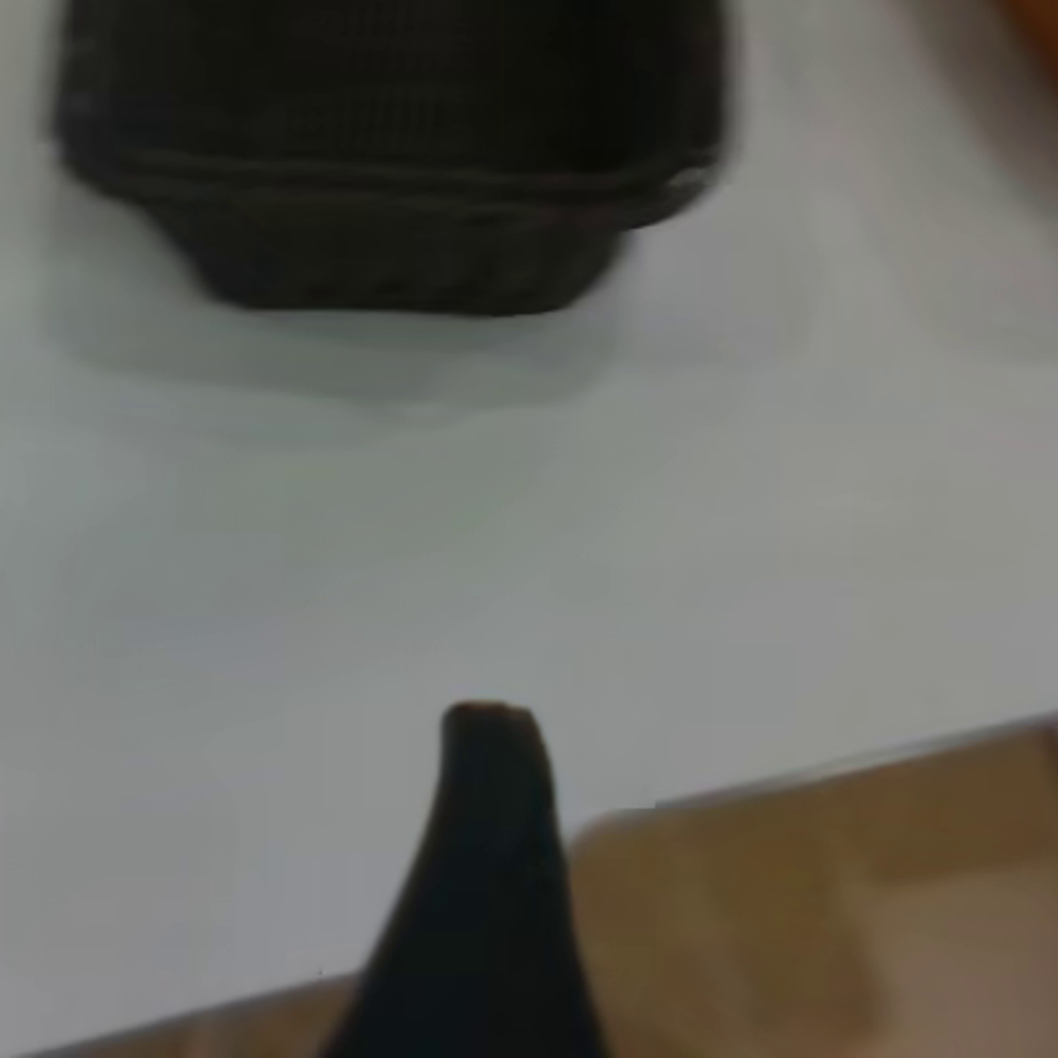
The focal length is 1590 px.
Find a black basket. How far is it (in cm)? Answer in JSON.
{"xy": [393, 58], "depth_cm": 59.7}
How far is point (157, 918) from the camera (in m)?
0.46
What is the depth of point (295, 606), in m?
0.51
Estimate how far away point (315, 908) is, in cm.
46.4
